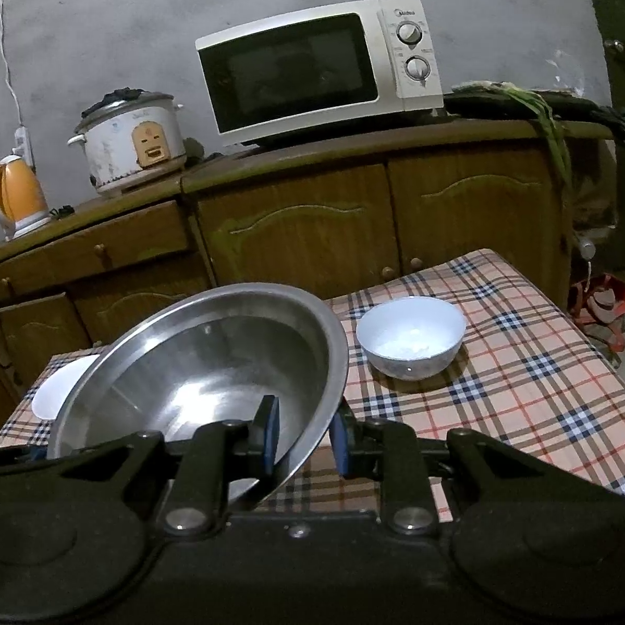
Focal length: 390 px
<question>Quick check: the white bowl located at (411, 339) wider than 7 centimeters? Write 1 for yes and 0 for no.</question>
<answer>1</answer>
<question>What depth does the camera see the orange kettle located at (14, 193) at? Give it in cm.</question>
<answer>The camera is 83.8 centimeters from the orange kettle located at (14, 193).</answer>
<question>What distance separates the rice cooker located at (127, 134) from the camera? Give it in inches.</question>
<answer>31.4 inches or so.</answer>
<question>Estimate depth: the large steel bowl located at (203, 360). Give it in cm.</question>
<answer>I'd estimate 21.6 centimeters.</answer>
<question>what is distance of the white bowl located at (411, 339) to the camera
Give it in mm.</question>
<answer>Looks like 481 millimeters.</answer>
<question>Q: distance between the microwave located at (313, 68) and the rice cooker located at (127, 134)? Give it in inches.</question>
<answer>Roughly 18.3 inches.</answer>
